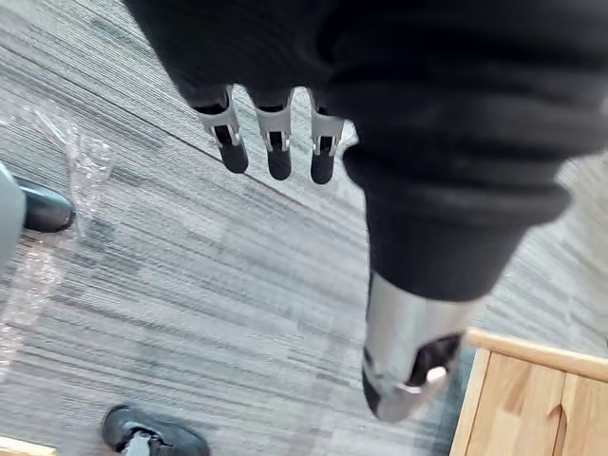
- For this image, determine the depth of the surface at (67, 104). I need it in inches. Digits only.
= 17
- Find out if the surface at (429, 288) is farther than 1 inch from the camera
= yes
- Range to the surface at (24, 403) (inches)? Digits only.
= 16
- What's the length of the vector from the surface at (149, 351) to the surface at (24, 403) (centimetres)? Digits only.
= 17
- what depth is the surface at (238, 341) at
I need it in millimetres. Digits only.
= 532
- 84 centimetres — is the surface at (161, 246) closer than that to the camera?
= yes
